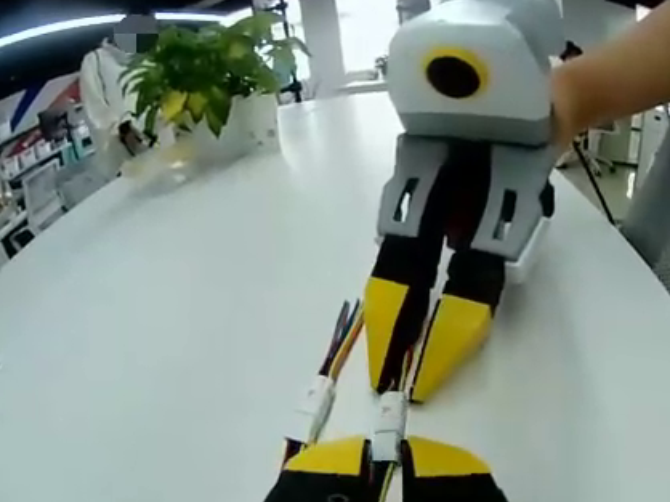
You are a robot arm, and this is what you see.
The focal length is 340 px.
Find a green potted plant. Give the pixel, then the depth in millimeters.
(210,72), 530 mm
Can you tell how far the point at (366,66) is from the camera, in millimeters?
about 4725 mm
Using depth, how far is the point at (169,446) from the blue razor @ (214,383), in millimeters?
not in view
